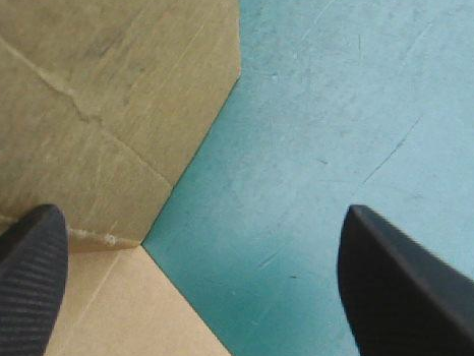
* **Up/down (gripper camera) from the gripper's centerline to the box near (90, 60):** up
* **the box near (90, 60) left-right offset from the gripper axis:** left: 1in
